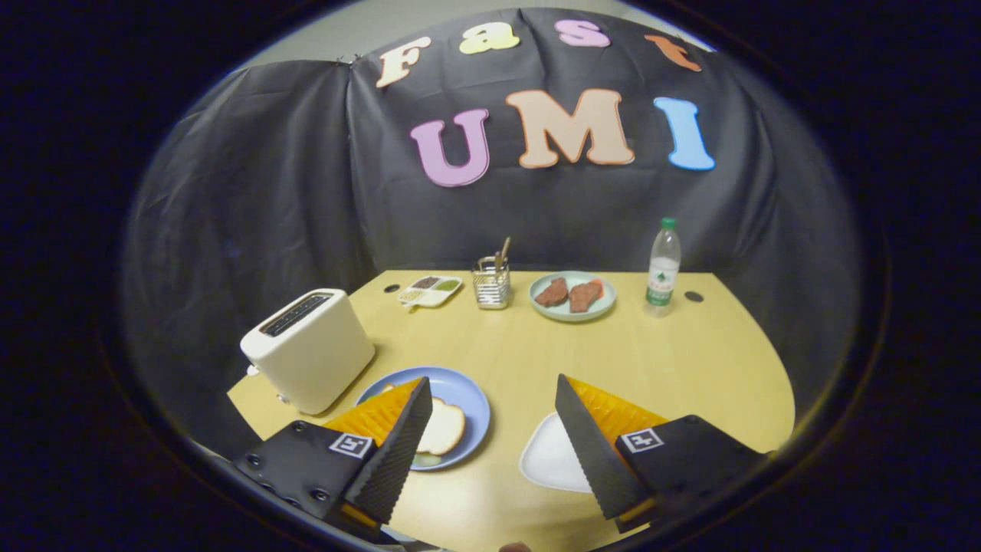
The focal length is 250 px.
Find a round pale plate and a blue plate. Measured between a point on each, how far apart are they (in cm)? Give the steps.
Round pale plate: pixel (556, 313), depth ~ 51.0 cm
Blue plate: pixel (454, 388), depth ~ 35.4 cm
Gap across the image ~ 22.1 cm
Depth gap = 51.0 - 35.4 = 15.6 cm
Straight-line distance = sqrt(gap across the image**2 + depth gap**2) = sqrt(22.1**2 + 15.6**2) = 27.1 cm
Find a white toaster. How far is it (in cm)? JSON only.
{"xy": [308, 347], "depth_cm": 29.3}
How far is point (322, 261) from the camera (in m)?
0.748
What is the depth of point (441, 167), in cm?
74.1
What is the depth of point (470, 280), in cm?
75.8
